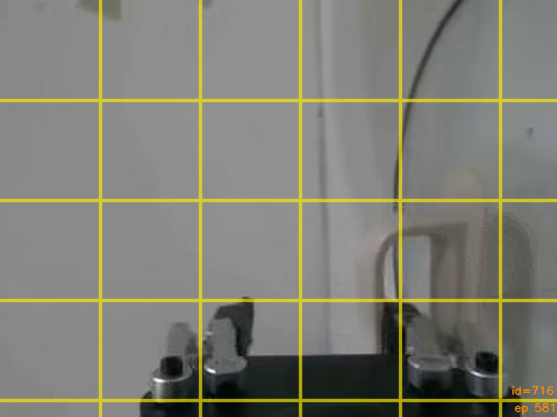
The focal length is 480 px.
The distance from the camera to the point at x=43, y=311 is 0.593 m.
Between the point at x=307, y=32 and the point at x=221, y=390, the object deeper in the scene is the point at x=307, y=32.
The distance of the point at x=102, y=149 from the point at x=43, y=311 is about 0.214 m.
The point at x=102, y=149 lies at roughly 0.566 m from the camera.
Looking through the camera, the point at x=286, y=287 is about 0.619 m away.
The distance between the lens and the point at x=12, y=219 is 0.570 m.
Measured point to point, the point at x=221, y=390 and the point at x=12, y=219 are 0.511 m apart.
